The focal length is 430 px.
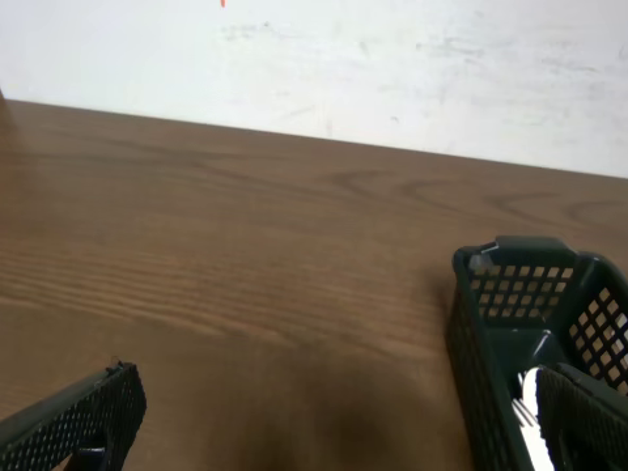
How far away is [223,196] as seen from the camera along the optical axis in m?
0.501

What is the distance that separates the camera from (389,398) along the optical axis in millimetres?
319

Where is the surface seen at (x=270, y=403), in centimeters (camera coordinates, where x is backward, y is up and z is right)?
(-31.3, -12.3, -3.2)

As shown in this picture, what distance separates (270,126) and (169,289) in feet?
1.044

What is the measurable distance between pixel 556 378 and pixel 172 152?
0.557m

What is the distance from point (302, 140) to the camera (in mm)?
610

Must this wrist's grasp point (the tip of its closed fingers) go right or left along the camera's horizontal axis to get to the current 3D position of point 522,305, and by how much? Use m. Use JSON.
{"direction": "right", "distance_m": 0.172}

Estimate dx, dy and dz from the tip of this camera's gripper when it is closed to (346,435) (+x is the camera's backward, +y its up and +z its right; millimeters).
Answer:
(-202, -106, 19)

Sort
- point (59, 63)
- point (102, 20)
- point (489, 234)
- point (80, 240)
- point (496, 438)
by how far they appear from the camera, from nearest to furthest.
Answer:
point (496, 438)
point (80, 240)
point (489, 234)
point (102, 20)
point (59, 63)

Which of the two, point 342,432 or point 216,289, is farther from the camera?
point 216,289

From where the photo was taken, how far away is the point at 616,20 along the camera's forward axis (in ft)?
1.504

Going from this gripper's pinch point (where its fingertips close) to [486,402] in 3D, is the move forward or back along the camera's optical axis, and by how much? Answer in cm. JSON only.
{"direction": "forward", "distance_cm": 16.8}

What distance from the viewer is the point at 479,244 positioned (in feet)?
1.497

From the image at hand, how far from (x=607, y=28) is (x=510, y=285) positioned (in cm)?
35.4

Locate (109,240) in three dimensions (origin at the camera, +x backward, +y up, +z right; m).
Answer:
(-0.437, -0.005, -0.205)

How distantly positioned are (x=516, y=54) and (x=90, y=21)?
545 mm

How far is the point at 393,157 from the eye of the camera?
1.922 ft

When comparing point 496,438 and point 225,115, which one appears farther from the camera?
point 225,115

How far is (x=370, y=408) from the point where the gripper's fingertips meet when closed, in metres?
0.240

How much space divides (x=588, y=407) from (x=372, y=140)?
559 millimetres

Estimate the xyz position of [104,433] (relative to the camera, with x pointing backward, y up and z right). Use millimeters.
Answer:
(-87, -40, -42)

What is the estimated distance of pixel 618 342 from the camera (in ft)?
0.997

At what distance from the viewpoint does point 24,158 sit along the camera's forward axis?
1.777 ft

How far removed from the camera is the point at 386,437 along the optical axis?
0.973 ft

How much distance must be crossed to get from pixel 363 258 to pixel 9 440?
0.379 meters

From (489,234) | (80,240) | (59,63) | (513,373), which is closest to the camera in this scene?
(513,373)

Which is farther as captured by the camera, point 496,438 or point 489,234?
point 489,234
